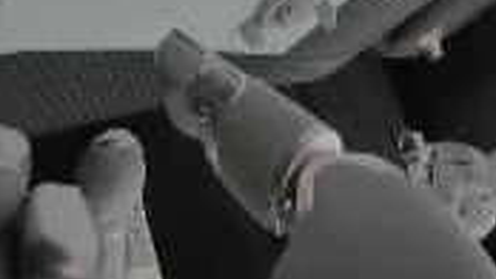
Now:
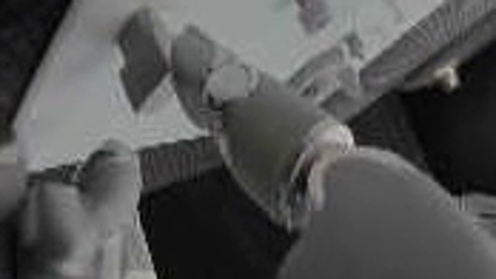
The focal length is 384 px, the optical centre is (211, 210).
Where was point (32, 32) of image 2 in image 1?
out of view
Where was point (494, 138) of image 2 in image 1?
[476, 109]
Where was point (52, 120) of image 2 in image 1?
out of view
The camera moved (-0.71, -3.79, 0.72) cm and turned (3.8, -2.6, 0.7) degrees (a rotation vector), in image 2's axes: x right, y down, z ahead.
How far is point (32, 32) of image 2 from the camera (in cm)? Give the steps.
In image 1: out of view, so can't triangulate
Depth ≈ 11.3 cm
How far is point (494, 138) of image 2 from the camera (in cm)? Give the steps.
In image 1: (476, 109)
Lens distortion: too large to triangulate
Depth ≈ 214.0 cm
